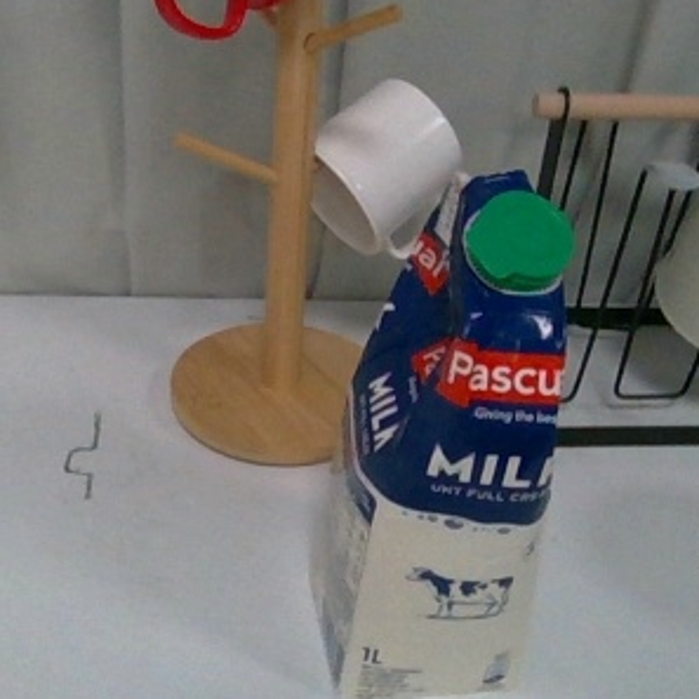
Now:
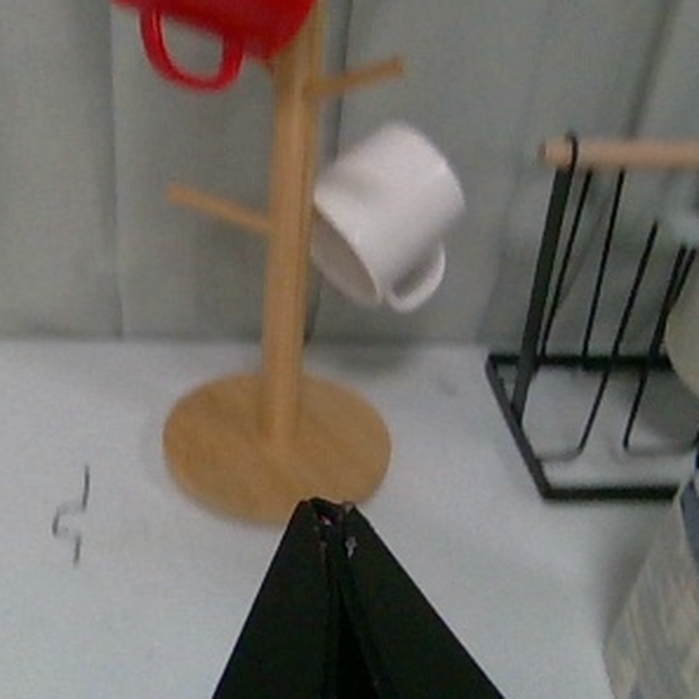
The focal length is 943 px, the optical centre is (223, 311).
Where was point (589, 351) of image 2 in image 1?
[582, 302]
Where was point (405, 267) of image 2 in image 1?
[404, 216]
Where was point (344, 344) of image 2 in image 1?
[346, 300]
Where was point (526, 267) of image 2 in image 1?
hidden
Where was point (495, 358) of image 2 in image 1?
hidden
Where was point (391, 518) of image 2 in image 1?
hidden
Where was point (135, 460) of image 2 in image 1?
[144, 406]
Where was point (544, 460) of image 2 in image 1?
hidden
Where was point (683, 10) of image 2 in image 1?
out of view
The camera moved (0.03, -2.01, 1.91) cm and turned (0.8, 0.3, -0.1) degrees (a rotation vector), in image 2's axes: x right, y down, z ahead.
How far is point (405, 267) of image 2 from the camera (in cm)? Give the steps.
In image 1: (404, 216)
Lens distortion: small
Corrected for the turn = (404, 216) rotated by (-0.8, -0.3, 0.1) degrees = (399, 230)
Shift in y = 230 - 267 = -37 px
Pixels from centre = 230 - 311 = -81 px
Depth = (focal length * move down - pixels from centre * move ahead) / shift = (943 * (-2.01) - (-81) * 1.91) / (-37) = (-1895.43 - (-154.71)) / (-37) = -1740.72 / (-37) = 47.0 cm
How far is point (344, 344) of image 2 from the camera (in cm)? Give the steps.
In image 1: (346, 300)
Lens distortion: small
Corrected for the turn = (346, 300) rotated by (-0.8, -0.3, 0.1) degrees = (341, 313)
Shift in y = 313 - 344 = -31 px
Pixels from centre = 313 - 311 = 2 px
Depth = (focal length * move down - pixels from centre * move ahead) / shift = (943 * (-2.01) - 2 * 1.91) / (-31) = (-1895.43 - 3.82) / (-31) = -1899.25 / (-31) = 61.3 cm
